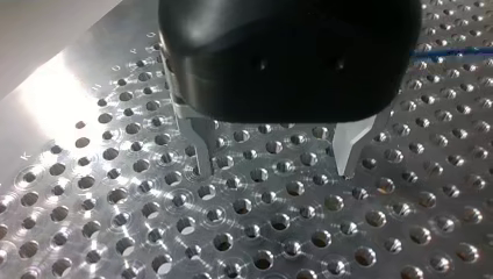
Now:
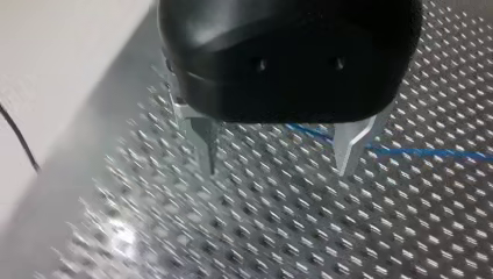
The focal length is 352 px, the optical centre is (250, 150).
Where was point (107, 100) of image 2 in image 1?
[91, 46]
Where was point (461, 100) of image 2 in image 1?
out of view
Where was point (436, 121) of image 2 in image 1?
out of view
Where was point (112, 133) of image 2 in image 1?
[87, 80]
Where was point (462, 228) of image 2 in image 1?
out of view
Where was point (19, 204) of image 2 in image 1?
out of view
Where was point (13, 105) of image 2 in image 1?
out of view
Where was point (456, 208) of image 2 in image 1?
out of view
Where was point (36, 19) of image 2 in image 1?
out of view
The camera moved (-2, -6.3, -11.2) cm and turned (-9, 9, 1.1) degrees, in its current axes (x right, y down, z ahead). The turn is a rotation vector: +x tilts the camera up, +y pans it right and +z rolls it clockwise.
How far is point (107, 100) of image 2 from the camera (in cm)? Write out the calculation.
Same point in image 1: (91, 46)
Lens distortion: small
With the camera's turn undone = (91, 46) rotated by (9, -9, -1.1) degrees = (2, -27)
Parallax in y = -27 − 100 = -127 px
Pixels from centre = -27 − 150 = -177 px
Depth = (focal length × move down − pixels from centre × move ahead) / parallax = (352 × (-6.3) − (-177) × (-11.2)) / (-127) = (-2217.6 − 1982.4) / (-127) = -4200 / (-127) = 33.1 cm
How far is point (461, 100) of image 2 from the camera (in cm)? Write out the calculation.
Same point in image 1: out of view, so can't triangulate
Depth ≈ 37.0 cm
